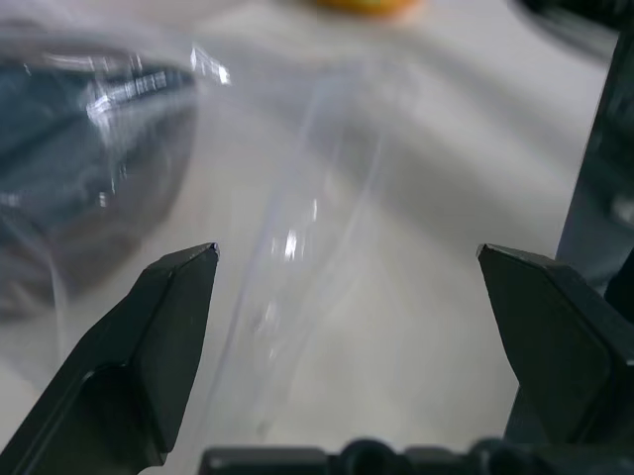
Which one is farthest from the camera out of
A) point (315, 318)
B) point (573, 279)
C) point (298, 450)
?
point (315, 318)

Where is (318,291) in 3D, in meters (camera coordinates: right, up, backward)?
(0.002, -0.031, -0.239)

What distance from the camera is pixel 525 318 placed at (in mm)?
81

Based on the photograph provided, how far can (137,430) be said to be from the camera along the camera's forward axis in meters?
0.065

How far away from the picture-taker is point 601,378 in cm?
6.0

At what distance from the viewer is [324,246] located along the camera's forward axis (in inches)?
10.16

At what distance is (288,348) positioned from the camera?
0.216 meters

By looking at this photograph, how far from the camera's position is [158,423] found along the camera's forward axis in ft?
0.214

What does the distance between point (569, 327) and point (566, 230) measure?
29.2cm

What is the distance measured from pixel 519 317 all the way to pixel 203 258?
0.071 metres

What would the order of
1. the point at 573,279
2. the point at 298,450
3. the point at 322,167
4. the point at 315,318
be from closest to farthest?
the point at 298,450, the point at 573,279, the point at 315,318, the point at 322,167

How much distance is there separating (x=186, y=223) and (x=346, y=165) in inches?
4.97

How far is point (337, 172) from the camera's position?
296mm

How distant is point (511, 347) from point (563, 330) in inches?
0.76

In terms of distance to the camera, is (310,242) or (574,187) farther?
(574,187)

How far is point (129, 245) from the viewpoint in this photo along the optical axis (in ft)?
0.771

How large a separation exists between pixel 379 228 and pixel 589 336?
21.2 cm

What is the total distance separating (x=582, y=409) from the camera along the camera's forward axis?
0.064m

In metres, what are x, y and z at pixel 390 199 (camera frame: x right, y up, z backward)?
(0.056, 0.030, -0.289)

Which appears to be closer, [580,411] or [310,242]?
[580,411]

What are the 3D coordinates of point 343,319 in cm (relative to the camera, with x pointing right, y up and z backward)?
(1.7, -4.7, -23.1)

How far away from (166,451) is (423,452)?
0.045m

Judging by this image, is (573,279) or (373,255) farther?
(373,255)
